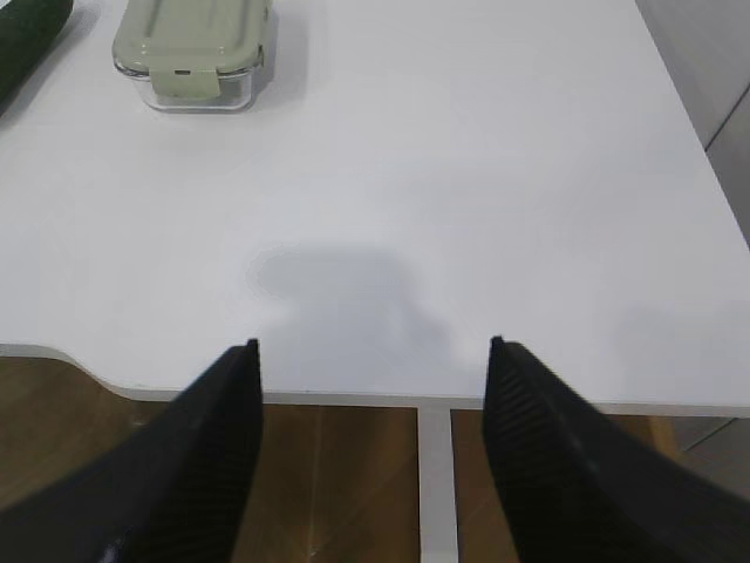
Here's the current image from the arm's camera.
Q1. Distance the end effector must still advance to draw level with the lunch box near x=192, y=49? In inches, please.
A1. 13.0

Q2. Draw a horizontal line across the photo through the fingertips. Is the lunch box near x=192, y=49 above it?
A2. yes

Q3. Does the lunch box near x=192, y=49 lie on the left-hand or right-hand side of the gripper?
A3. left

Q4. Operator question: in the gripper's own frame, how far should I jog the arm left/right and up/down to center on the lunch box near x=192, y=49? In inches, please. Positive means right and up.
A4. [-4.7, 1.5]

